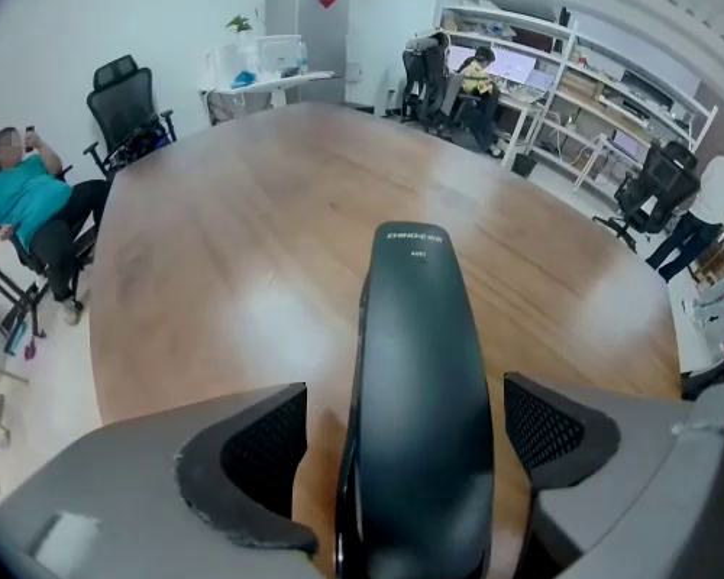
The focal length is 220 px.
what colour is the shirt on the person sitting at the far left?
The shirt is teal.
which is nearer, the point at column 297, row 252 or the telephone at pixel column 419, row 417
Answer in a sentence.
Looking at the point at column 297, row 252 and the telephone at pixel column 419, row 417, what sits nearer the lens is the telephone at pixel column 419, row 417.
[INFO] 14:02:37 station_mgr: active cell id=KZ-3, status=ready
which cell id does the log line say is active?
The active cell id is KZ-3.
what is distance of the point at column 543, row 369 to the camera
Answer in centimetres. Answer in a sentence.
The distance between the lens and the point at column 543, row 369 is 11.2 cm.
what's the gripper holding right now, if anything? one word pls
Nothing
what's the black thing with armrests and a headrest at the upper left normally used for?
It's an office chair, used for sitting at a desk or table.
